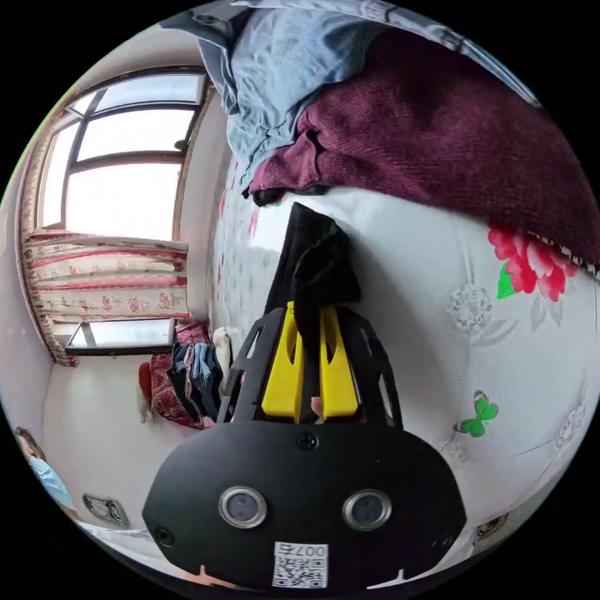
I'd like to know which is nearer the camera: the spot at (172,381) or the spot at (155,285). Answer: the spot at (172,381)
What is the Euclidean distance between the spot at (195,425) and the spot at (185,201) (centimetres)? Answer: Best guess: 207 cm.
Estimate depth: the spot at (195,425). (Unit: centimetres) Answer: I'd estimate 128 cm.
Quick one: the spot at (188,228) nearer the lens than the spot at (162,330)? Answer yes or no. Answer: yes
